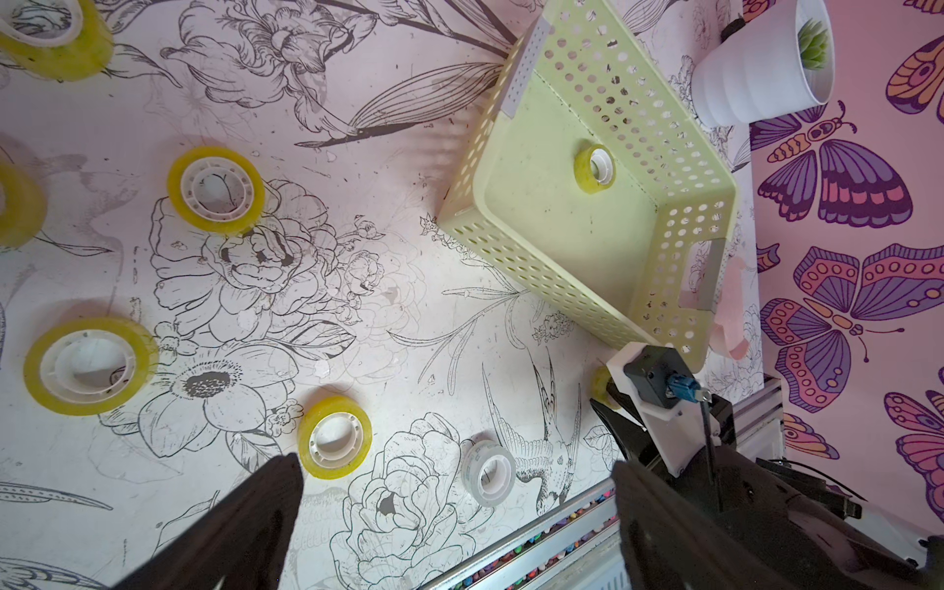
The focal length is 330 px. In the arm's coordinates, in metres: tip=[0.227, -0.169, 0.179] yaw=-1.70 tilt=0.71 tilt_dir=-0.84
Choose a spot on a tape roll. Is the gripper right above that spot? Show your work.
Tape roll: pixel (90, 363)
Where the gripper would land: (347, 374)
Gap right in the image ≈ -0.137 m
Gap up in the image ≈ 0.019 m
Image right, in the arm's axes = (cos(yaw), sin(yaw)) = (cos(-1.70), sin(-1.70)) = (-0.129, -0.992)
Image up, in the arm's axes = (-sin(yaw), cos(yaw)) = (0.992, -0.129)
Move = gap right × image right + gap up × image up = -0.137 × (-0.129, -0.992) + 0.019 × (0.992, -0.129) = (0.037, 0.133) m
Goal = tip + move = (0.227, -0.169) + (0.037, 0.133) = (0.264, -0.036) m
Distance to move = √(0.037² + 0.133²) = 0.138 m
Lined up (within 0.02 m)? 0.138 ≥ 0.02, so no
